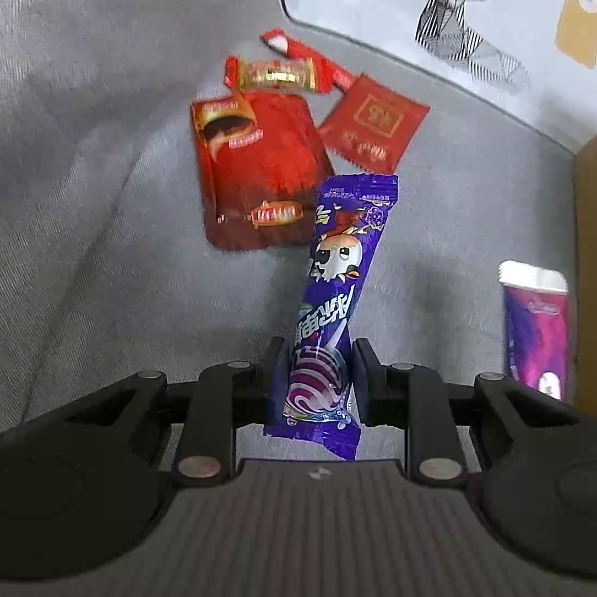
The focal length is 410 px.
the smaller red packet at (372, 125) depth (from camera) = 26.3 cm.
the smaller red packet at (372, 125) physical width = 5.5 cm.
